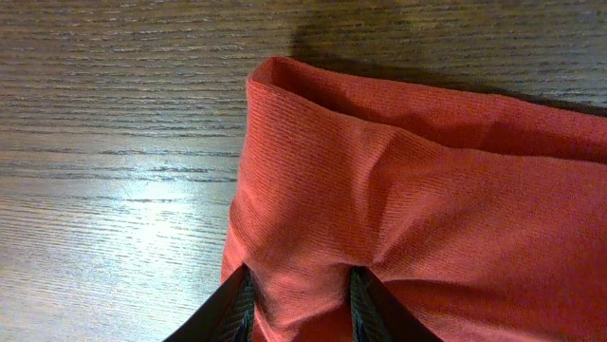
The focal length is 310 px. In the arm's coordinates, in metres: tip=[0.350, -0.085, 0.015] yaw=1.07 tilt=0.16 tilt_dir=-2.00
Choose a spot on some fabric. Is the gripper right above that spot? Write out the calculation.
Fabric: at (431, 184)
Where the gripper would land: (301, 280)
Gap right in the image ≈ 0.035 m
Gap up in the image ≈ 0.030 m
Image right, in the arm's axes = (cos(yaw), sin(yaw)) = (cos(1.07), sin(1.07)) = (0.480, 0.877)
Image up, in the arm's axes = (-sin(yaw), cos(yaw)) = (-0.877, 0.480)
Move = gap right × image right + gap up × image up = 0.035 × (0.480, 0.877) + 0.030 × (-0.877, 0.480) = (-0.010, 0.045) m
New position = tip + move = (0.350, -0.085) + (-0.010, 0.045) = (0.340, -0.040) m
Length of the move = √((-0.010)² + 0.045²) = 0.046 m
Lined up (within 0.02 m)? 0.046 ≥ 0.02, so no
